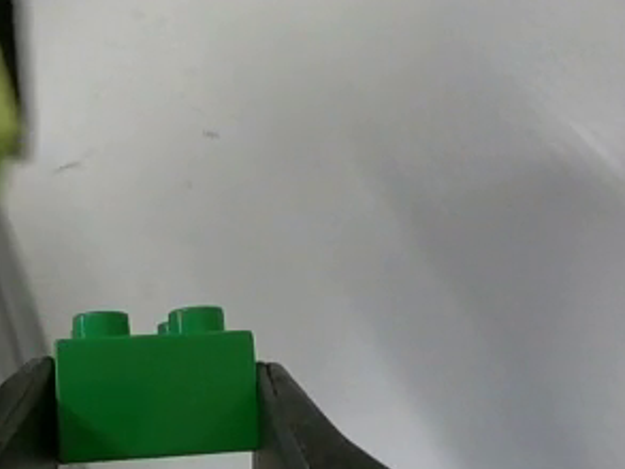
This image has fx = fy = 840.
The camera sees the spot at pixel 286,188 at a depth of 16.5 inches.
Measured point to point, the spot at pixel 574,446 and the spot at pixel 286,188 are 7.2 inches apart.
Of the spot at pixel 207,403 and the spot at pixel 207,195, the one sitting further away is the spot at pixel 207,195.
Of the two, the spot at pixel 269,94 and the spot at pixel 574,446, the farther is the spot at pixel 269,94.
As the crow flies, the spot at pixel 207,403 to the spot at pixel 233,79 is 14.0 inches.
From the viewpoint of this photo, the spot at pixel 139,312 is 17.9 inches away.
